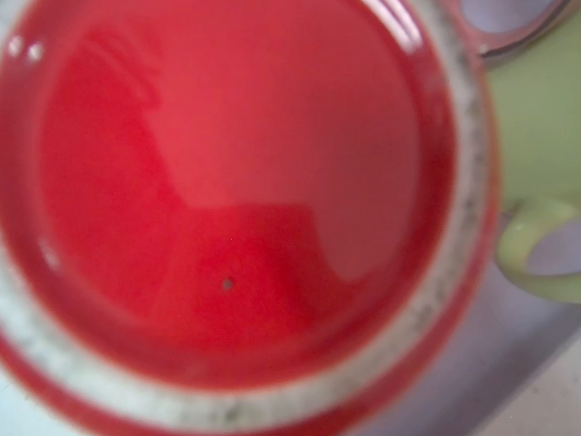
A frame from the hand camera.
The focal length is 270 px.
Input: Depth of pixel (31, 413) from the viewer?
Output: About 10.3 cm
Input: What depth does the camera see pixel (558, 97) at?
Output: About 10.9 cm
Input: depth of pixel (485, 426)
Output: About 14.6 cm
